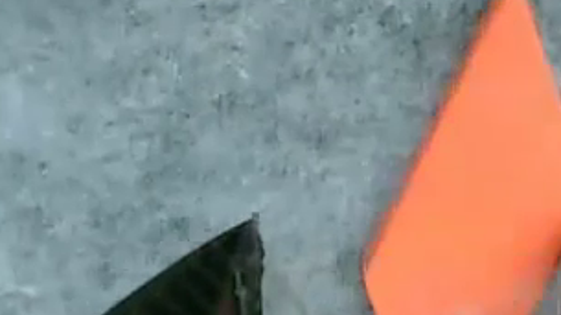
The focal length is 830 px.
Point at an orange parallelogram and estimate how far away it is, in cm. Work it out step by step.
Position in the image: (460, 262)
Opposite edges: (404, 186), (556, 261)
Apparent span = sqrt((556 - 404)**2 + (261 - 186)**2) = 169 px
Real span ~ 2.5 cm
Depth = focal length * real span / apparent span = 830 * 2.5 / 169 = 12.3 cm
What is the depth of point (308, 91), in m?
0.127
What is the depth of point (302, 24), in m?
0.125
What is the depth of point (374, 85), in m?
0.127
